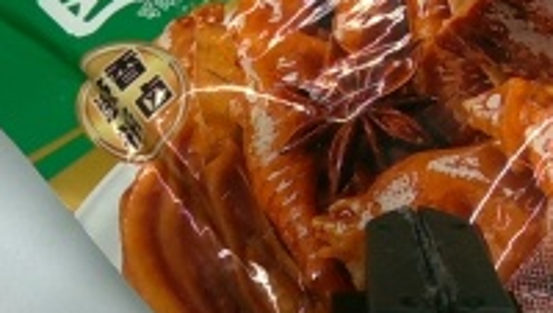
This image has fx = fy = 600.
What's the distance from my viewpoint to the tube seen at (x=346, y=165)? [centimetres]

Not in this picture.

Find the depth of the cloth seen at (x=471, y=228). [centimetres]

Not in view.

